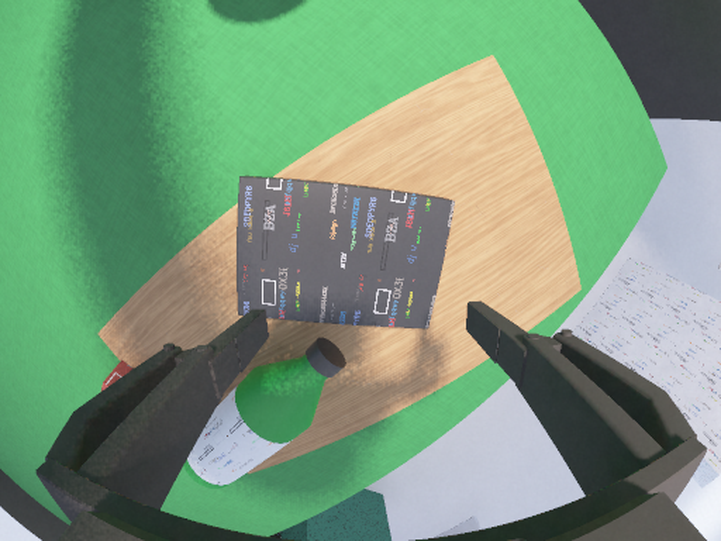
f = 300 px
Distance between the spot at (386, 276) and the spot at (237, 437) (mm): 179
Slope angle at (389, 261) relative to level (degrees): 0
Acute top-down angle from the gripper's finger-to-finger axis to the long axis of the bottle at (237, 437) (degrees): 44
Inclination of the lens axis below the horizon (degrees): 70
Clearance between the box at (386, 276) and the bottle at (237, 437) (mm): 11
